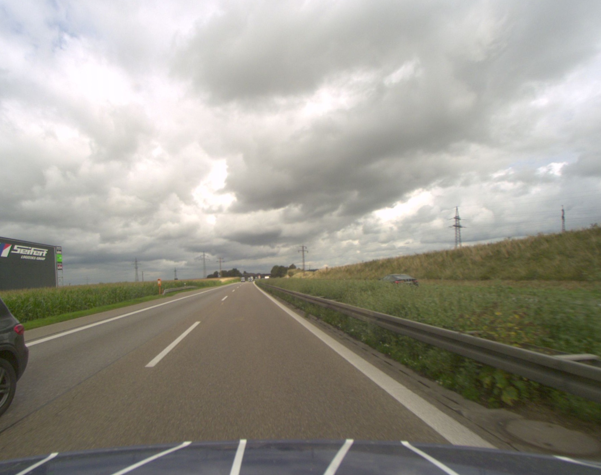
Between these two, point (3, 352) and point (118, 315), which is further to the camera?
point (118, 315)

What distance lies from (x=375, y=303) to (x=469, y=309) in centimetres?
239

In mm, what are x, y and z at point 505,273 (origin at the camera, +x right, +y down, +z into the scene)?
(17768, 3526, 31825)

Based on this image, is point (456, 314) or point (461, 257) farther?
point (461, 257)

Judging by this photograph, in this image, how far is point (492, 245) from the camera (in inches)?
1591

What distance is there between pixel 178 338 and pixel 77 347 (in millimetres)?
2589

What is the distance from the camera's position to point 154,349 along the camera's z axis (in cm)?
692

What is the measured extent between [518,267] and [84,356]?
34.8m

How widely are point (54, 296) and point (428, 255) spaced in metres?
49.0

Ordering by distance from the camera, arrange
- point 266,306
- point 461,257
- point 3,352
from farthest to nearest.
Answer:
point 461,257 → point 266,306 → point 3,352

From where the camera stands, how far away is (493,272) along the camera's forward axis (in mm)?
33841

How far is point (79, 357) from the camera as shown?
6.06 m

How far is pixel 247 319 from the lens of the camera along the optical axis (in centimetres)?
1218

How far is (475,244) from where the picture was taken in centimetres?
4450

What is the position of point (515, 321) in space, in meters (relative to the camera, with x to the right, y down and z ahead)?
(3.03, 1.27, 5.10)

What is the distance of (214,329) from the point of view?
32.1ft

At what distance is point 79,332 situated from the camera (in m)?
9.18

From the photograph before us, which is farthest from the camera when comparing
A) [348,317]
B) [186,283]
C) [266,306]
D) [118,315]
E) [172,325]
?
[186,283]

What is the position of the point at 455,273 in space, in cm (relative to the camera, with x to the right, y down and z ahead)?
(1673, 433, 3888)

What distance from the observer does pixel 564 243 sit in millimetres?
30847

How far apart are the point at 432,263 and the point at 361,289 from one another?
39.9 meters

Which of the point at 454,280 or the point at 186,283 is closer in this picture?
the point at 454,280

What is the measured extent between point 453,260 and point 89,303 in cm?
4083
